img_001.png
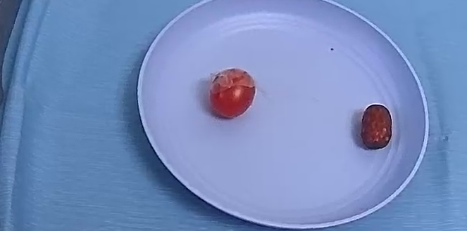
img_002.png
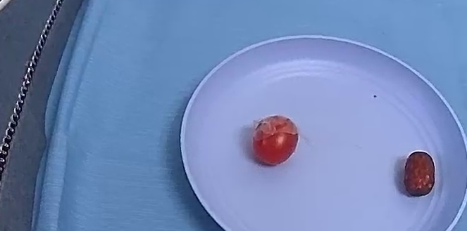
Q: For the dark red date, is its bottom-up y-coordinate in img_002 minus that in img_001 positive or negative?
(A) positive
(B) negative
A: B
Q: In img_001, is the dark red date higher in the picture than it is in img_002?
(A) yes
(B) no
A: A
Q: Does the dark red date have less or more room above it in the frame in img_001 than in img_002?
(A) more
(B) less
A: B
